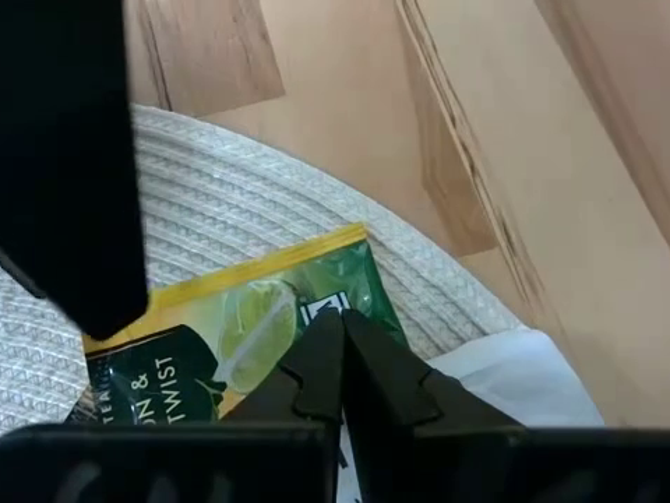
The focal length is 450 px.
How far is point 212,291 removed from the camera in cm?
9.9

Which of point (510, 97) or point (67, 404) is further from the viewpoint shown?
point (510, 97)

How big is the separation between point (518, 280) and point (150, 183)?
0.305ft

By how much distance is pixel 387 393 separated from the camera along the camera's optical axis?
6.8cm

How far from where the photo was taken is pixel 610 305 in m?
0.108

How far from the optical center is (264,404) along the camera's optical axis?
0.061 m

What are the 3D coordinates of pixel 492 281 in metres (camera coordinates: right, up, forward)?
(0.037, -0.007, 0.109)

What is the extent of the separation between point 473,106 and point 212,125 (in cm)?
7.0

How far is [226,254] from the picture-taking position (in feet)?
0.340

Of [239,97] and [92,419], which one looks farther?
[239,97]

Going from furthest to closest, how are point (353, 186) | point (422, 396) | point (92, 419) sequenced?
point (353, 186) → point (92, 419) → point (422, 396)

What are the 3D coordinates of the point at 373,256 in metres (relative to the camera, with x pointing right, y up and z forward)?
(0.008, -0.001, 0.104)

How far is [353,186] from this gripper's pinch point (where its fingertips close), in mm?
36

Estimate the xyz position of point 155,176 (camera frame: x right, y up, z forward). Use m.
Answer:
(-0.046, 0.019, 0.112)

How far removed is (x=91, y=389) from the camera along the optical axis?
0.308 feet

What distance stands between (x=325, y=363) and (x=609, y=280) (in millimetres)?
76

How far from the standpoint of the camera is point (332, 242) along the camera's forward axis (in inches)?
4.11

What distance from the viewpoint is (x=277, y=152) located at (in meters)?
0.114

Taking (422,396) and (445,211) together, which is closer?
(422,396)

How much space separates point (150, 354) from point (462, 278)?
0.231 ft

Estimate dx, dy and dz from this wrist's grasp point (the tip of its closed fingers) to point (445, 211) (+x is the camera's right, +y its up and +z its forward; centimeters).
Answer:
(2.4, 3.0, 0.5)

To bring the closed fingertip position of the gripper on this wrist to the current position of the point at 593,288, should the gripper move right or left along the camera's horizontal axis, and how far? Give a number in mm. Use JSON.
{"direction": "right", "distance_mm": 58}

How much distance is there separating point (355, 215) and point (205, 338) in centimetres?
4.4

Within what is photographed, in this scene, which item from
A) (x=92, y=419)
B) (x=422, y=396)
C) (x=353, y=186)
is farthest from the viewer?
(x=353, y=186)

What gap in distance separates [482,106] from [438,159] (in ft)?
0.068

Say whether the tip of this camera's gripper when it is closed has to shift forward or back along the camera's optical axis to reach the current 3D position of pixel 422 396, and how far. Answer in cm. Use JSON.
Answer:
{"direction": "back", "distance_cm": 4.3}

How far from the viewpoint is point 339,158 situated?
117 mm
